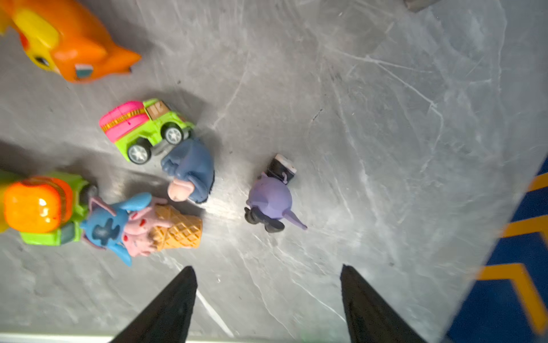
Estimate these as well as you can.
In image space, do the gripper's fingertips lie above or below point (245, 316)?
above
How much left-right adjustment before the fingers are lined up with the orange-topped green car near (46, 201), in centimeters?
13.3 centimeters left
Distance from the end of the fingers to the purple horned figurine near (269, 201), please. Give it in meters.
0.056 meters
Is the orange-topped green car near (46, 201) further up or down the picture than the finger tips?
up
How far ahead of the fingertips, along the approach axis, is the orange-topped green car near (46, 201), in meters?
0.030 meters
